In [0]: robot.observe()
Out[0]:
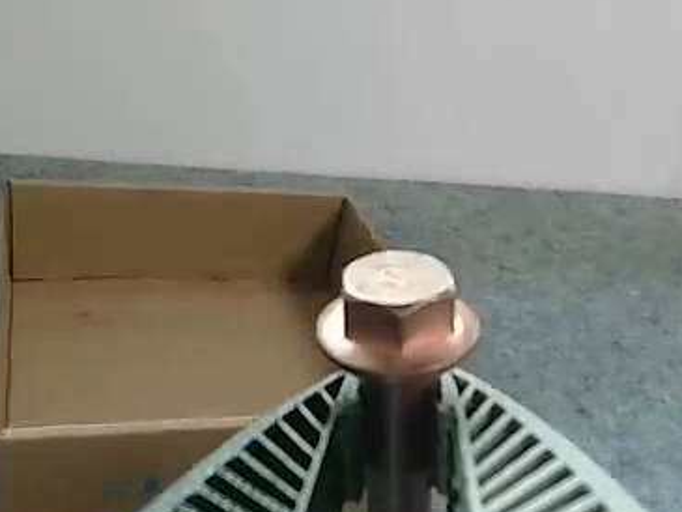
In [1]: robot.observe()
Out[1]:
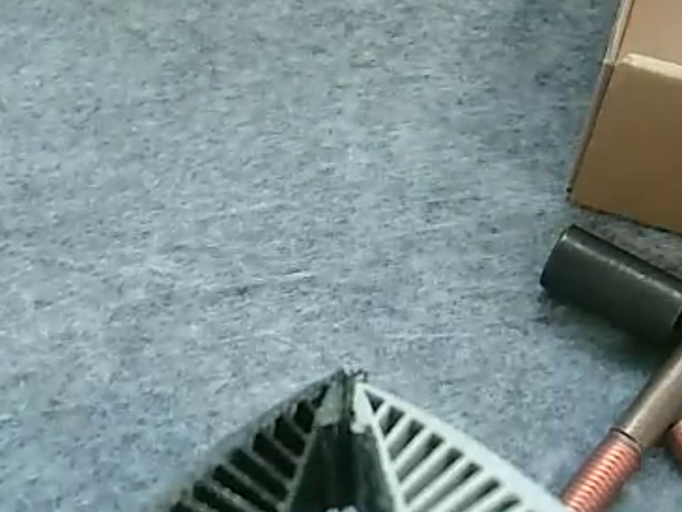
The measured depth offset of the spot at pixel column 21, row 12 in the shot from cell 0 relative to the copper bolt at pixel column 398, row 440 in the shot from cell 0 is 31.7 centimetres.
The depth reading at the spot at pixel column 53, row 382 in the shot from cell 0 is 33.9 centimetres.
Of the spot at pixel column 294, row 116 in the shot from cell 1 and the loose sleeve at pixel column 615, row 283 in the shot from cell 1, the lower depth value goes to the loose sleeve at pixel column 615, row 283 in the shot from cell 1.
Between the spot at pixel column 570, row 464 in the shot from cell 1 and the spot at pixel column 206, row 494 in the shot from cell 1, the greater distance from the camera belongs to the spot at pixel column 570, row 464 in the shot from cell 1.
